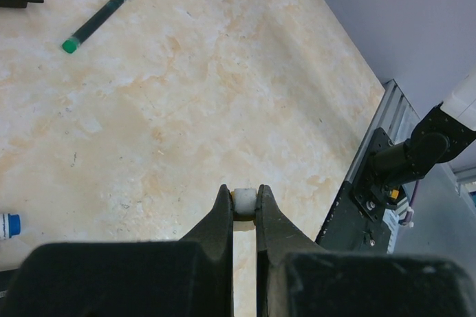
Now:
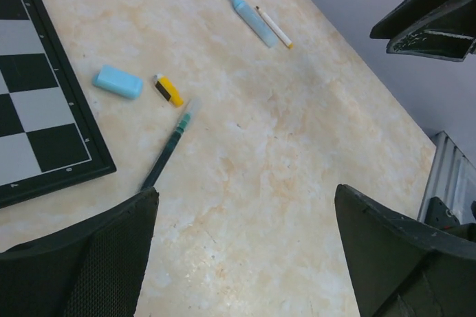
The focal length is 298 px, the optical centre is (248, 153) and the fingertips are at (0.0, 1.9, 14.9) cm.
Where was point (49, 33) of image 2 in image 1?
out of view
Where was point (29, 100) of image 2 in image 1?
out of view
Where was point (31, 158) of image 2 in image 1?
out of view
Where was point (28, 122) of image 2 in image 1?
out of view
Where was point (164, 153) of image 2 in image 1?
[103, 11]
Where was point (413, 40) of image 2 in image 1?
out of view
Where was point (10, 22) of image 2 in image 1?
out of view
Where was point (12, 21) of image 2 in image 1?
out of view
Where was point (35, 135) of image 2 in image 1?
out of view
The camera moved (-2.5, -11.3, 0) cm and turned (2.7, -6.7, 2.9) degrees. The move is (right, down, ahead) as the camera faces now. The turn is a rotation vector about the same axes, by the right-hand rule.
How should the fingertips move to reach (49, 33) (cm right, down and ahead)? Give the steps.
Match in image 1: out of view, so can't triangulate
Depth by eye ≈ 26.8 cm
Right of the camera ≈ -18.2 cm
Down from the camera ≈ -10.9 cm
Offset = (right, down, depth) − fingertips = (-18.2, -10.9, 26.8) − (0.0, 1.9, 14.9) = (-18.2, -12.8, 11.9) cm
Would the fingertips close on that exact spot? no
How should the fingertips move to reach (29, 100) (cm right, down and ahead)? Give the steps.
Match in image 1: out of view, so can't triangulate
Depth by eye ≈ 23.7 cm
Right of the camera ≈ -17.7 cm
Down from the camera ≈ -4.2 cm
Offset = (right, down, depth) − fingertips = (-17.7, -4.2, 23.7) − (0.0, 1.9, 14.9) = (-17.7, -6.1, 8.8) cm
Would the fingertips close on that exact spot? no
